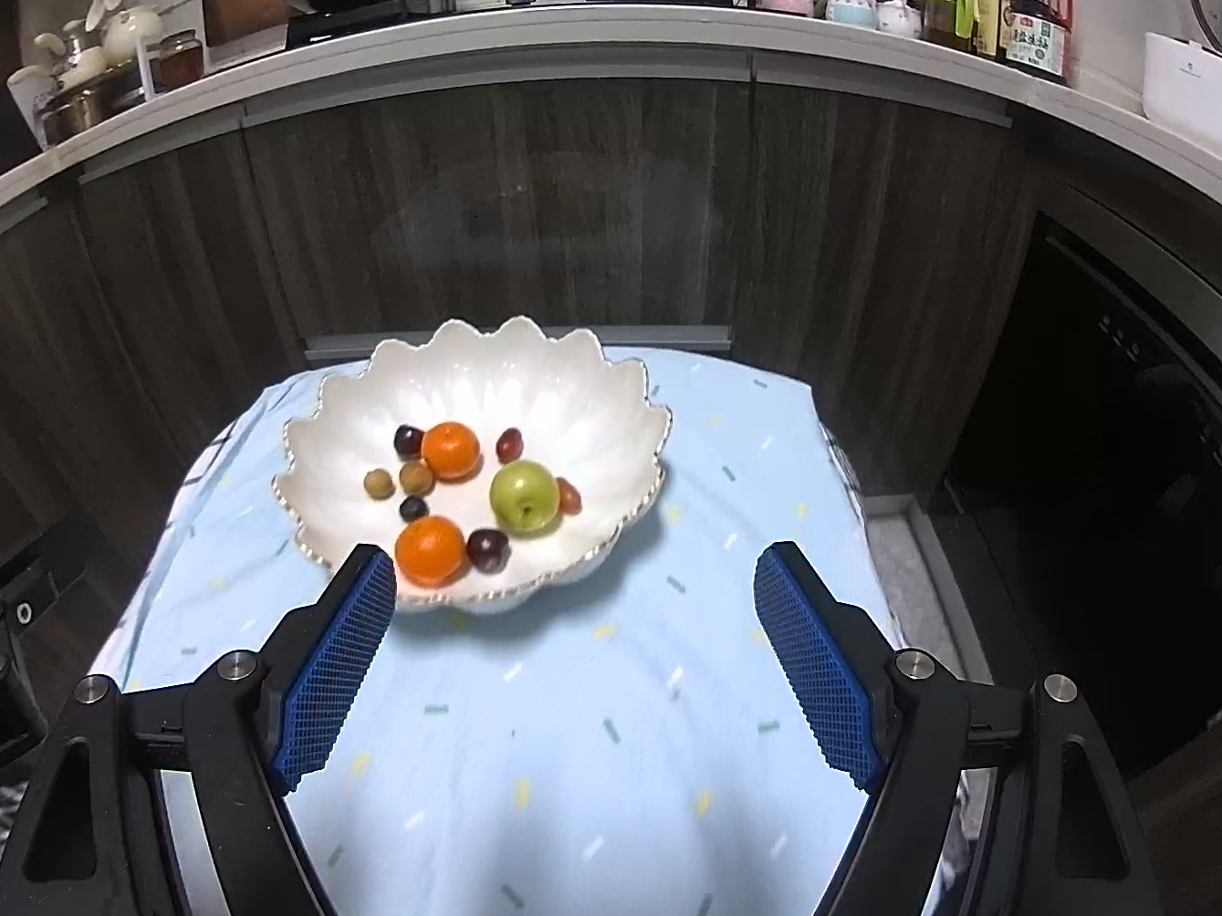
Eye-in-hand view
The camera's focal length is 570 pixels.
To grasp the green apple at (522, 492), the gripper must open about 0.046m.
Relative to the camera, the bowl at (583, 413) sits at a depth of 0.461m.
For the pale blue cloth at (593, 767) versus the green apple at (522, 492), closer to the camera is the pale blue cloth.
